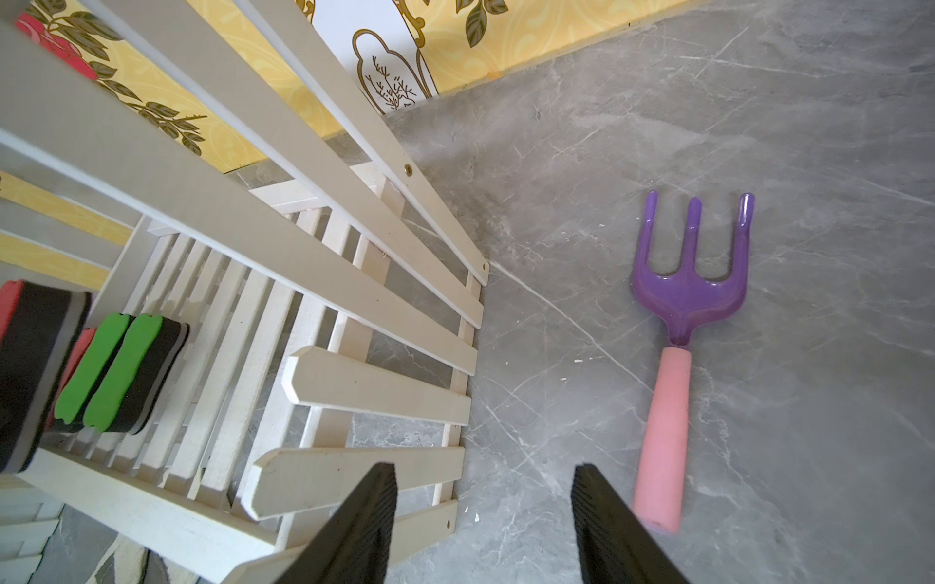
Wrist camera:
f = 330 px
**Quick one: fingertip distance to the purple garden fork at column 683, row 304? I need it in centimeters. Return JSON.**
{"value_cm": 20.8}

